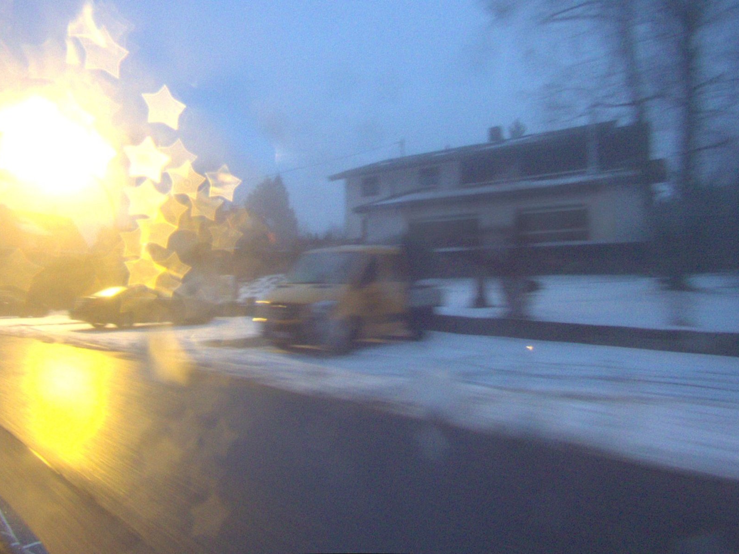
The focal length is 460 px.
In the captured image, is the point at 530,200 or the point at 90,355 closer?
the point at 90,355

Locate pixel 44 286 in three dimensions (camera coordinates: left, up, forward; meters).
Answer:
(20.77, -0.57, 29.02)

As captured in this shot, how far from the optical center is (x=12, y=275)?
116 feet

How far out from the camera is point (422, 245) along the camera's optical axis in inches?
823

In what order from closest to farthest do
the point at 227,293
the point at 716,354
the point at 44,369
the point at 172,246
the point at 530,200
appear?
the point at 44,369
the point at 716,354
the point at 530,200
the point at 227,293
the point at 172,246

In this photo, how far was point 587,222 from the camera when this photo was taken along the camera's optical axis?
69.3ft

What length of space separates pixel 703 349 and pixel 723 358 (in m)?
0.47

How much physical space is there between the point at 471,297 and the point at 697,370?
863cm

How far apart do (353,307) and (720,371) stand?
628 centimetres

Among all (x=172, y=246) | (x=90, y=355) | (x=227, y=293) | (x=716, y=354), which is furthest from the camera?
(x=172, y=246)

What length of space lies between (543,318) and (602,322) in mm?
1381

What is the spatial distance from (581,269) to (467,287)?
596 centimetres

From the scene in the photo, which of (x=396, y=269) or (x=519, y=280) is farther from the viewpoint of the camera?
(x=519, y=280)

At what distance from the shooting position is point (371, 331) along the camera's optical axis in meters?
9.71

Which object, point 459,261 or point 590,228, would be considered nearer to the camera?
point 590,228

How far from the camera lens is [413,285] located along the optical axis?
11302 mm

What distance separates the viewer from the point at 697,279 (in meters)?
13.5

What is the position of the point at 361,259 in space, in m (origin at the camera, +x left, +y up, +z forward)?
(0.16, 0.35, 9.59)

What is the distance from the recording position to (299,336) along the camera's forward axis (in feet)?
28.3

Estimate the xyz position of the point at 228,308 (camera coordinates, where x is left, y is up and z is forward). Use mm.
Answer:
(6160, -1323, 19990)

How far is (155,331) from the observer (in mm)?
14718

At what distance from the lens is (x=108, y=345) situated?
429 inches

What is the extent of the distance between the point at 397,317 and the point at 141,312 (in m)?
10.1
